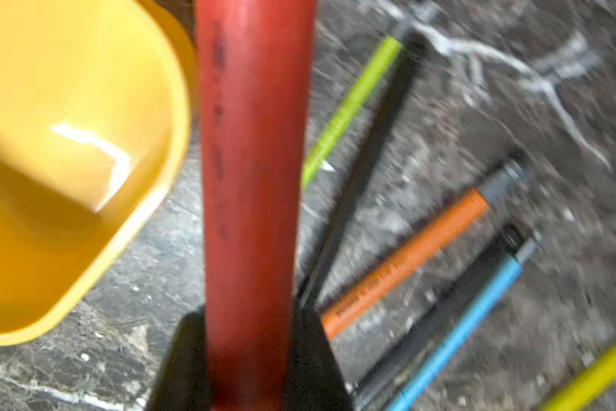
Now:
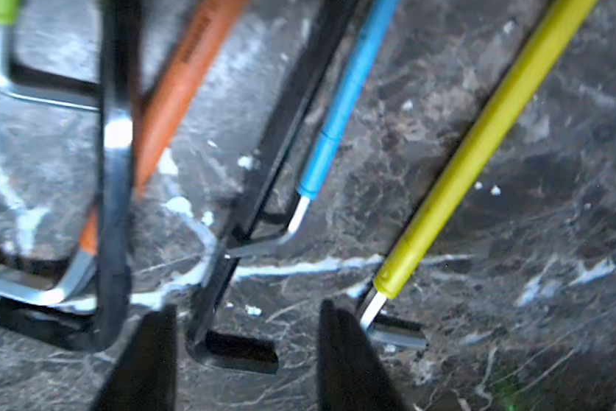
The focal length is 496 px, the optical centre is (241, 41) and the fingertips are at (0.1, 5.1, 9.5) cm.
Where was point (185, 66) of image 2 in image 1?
[338, 315]
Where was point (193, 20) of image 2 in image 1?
[348, 293]
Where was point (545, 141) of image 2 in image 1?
out of view
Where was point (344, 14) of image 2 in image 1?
[435, 326]
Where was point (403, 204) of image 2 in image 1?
out of view
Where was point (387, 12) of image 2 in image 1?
[462, 335]
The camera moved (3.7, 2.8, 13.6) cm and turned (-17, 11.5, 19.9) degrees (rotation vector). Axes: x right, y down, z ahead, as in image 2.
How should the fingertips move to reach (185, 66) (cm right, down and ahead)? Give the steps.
Match in image 1: (338, 315)
Lens distortion: small, but non-square pixels can throw off triangulation
Depth by eye ≈ 13.4 cm
Right of the camera = (x - centre x) * depth / focal length = (185 - 241) * 13.4 / 496 = -1.5 cm
Down from the camera = (y - centre y) * depth / focal length = (66 - 41) * 13.4 / 496 = 0.7 cm
Offset = (right, down, depth) - fingertips = (-1.5, 0.7, 13.4) - (0.1, 5.1, 9.5) = (-1.6, -4.4, 3.9) cm
If I closed now, would that point be between the fingertips? no
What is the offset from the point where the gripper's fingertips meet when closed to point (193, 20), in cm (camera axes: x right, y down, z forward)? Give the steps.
Match in image 1: (348, 293)
Lens distortion: small, but non-square pixels can throw off triangulation
Depth by eye ≈ 13.1 cm
Right of the camera = (x - centre x) * depth / focal length = (193 - 241) * 13.1 / 496 = -1.3 cm
Down from the camera = (y - centre y) * depth / focal length = (20 - 41) * 13.1 / 496 = -0.6 cm
Offset = (right, down, depth) - fingertips = (-1.3, -0.6, 13.1) - (0.1, 5.1, 9.5) = (-1.4, -5.7, 3.6) cm
If I closed now, would that point be between the fingertips? no
